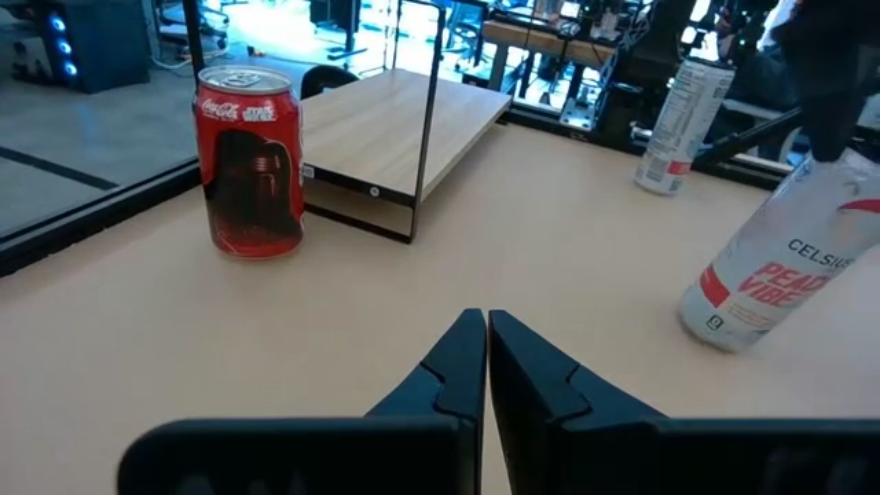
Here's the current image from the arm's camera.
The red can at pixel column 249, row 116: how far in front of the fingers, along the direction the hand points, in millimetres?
172 mm
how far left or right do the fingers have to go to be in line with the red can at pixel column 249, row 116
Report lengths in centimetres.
12.4 cm to the left
